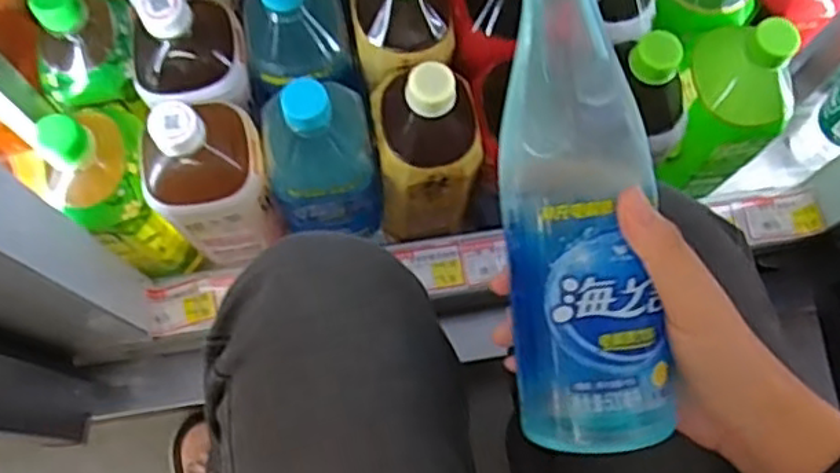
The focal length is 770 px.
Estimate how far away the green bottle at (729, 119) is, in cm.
59.3
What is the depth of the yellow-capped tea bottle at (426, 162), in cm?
58.2
